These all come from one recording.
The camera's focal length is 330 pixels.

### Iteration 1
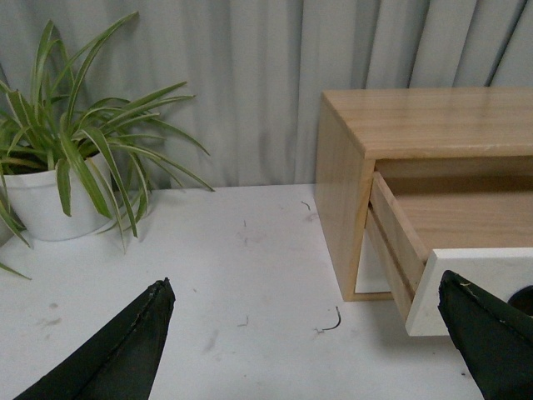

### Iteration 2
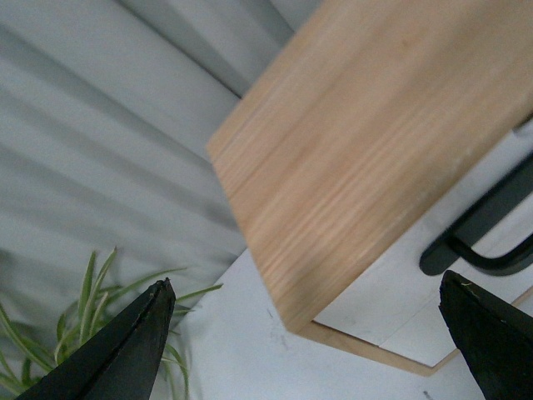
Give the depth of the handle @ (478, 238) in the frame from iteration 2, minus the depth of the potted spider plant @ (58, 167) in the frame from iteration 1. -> -24.7 centimeters.
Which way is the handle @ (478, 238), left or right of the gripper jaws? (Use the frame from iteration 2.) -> Right.
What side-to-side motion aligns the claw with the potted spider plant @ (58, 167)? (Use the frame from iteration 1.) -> 27.7 centimeters left.
